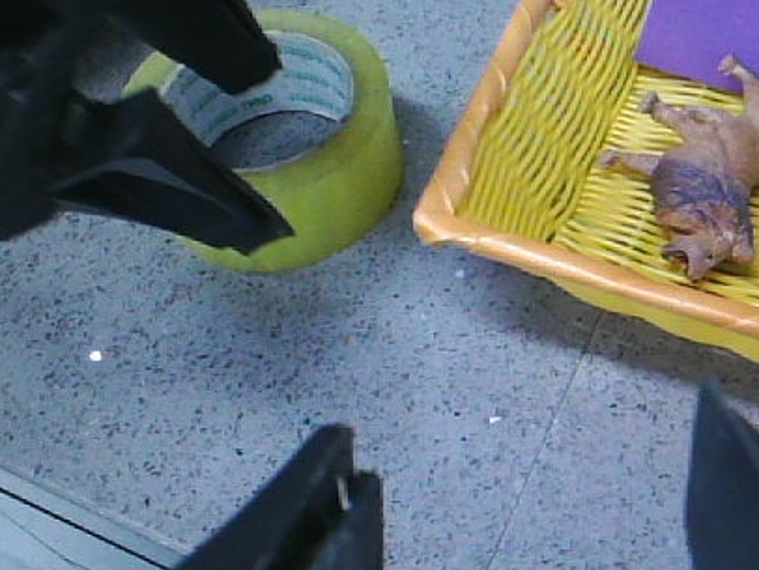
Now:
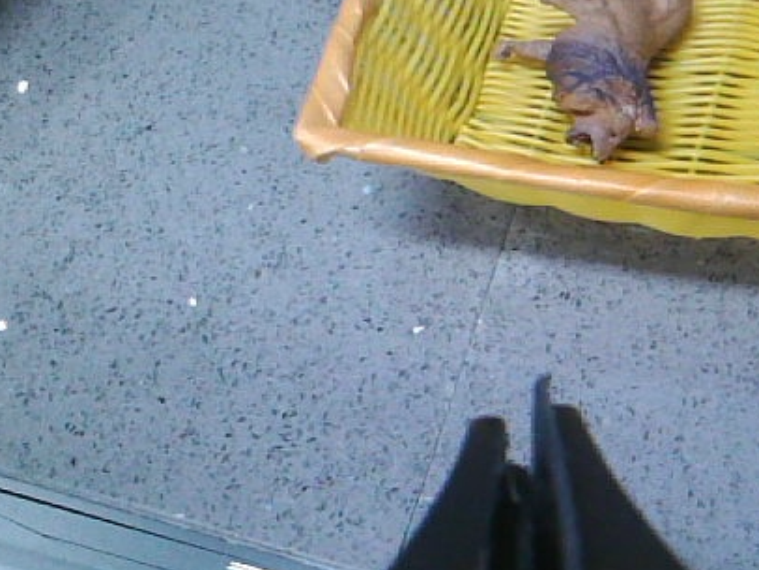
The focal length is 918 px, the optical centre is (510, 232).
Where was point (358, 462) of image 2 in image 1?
[421, 545]
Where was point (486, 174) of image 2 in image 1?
[592, 282]
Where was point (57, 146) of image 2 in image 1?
hidden
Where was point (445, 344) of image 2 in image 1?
[519, 439]
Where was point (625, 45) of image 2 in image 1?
[731, 172]
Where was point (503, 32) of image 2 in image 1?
[608, 141]
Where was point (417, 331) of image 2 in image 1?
[493, 421]
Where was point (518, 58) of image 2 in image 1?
[622, 168]
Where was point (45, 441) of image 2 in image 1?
[123, 477]
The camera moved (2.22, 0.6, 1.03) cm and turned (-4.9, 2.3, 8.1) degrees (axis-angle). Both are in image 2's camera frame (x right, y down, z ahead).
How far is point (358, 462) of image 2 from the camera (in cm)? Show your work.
In image 1: (421, 545)
Lens distortion: small
With the camera's turn undone = (421, 545) rotated by (4.9, -2.3, -8.1) degrees = (425, 473)
Shift in x = 425 - 358 = 67 px
Pixels from centre = 425 - 510 = -85 px
Depth = (focal length * move right - pixels from centre * move ahead) / shift = (918 * 2.22 - (-85) * 1.03) / 67 = (2037.96 - (-87.55)) / 67 = 2125.51 / 67 = 31.7 cm
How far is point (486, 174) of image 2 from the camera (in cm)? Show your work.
In image 1: (592, 282)
Lens distortion: small
With the camera's turn undone = (592, 282) rotated by (4.9, -2.3, -8.1) degrees = (556, 194)
Shift in x = 556 - 486 = 70 px
Pixels from centre = 556 - 510 = 46 px
Depth = (focal length * move right - pixels from centre * move ahead) / shift = (918 * 2.22 - 46 * 1.03) / 70 = (2037.96 - 47.38) / 70 = 1990.58 / 70 = 28.4 cm
